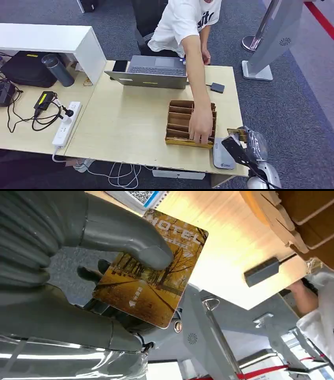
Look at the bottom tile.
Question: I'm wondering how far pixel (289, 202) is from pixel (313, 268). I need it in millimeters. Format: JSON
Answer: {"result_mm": 398}

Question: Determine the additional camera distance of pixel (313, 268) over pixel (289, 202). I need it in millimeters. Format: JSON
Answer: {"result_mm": 291}

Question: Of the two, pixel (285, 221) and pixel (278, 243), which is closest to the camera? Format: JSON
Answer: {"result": "pixel (285, 221)"}

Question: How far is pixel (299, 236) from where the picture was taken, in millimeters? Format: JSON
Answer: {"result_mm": 133}

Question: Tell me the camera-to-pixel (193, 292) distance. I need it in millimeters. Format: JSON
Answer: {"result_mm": 1657}

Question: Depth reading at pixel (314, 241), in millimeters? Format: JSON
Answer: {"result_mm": 135}

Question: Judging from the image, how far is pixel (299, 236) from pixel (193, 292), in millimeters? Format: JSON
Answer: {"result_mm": 1534}

